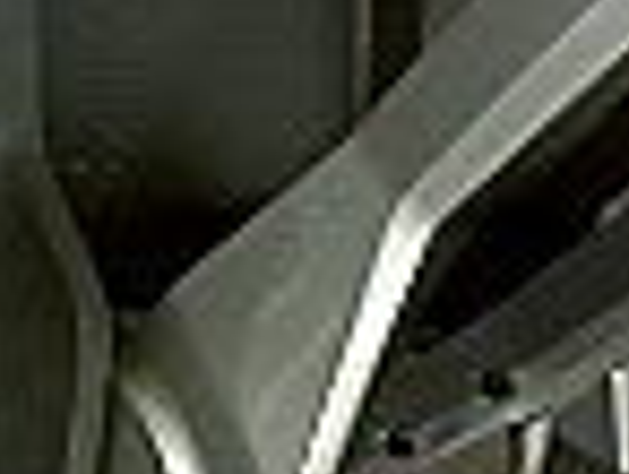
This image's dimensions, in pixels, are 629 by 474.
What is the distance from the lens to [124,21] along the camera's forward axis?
0.281 meters

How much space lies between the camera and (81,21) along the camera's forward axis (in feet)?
0.877

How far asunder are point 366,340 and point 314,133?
18.4 cm

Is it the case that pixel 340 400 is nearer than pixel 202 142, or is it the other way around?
pixel 340 400

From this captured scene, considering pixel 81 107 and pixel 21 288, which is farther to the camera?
pixel 81 107

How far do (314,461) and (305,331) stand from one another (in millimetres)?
34

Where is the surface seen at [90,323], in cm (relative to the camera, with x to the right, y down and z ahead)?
(-6.4, 2.4, 21.4)

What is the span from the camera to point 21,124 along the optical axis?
0.224 m

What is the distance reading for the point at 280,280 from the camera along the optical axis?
0.692 ft

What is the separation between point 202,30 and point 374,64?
0.321ft

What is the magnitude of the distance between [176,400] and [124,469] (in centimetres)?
2.9

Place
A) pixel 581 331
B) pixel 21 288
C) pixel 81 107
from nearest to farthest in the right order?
1. pixel 581 331
2. pixel 21 288
3. pixel 81 107

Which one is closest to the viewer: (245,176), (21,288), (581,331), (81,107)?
(581,331)

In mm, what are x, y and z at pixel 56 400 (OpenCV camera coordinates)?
(-76, 48, 219)

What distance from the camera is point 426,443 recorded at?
7.71 inches

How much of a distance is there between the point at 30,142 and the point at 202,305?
7.2cm

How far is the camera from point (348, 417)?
198mm

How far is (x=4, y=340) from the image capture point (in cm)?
21.8

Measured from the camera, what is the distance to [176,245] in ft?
1.041

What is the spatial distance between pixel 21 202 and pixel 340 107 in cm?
18.8

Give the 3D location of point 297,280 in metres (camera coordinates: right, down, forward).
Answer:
(-0.005, 0.012, 0.208)

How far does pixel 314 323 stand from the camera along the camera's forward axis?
0.662 ft

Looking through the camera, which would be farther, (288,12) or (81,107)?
(288,12)
